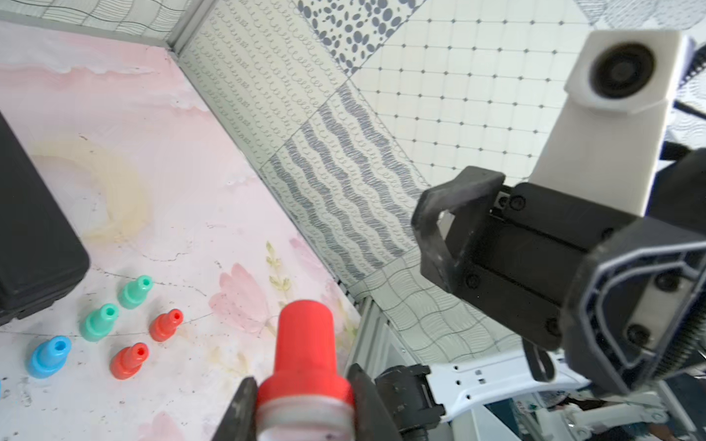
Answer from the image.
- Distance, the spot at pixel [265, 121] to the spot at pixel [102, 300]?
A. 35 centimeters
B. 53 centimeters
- B
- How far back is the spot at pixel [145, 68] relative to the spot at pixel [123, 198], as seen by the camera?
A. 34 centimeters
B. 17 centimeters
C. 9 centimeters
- B
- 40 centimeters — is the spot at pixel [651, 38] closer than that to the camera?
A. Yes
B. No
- A
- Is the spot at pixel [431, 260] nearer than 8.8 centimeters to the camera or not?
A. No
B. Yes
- A
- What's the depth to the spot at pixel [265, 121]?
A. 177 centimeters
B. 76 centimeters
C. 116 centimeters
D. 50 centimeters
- B
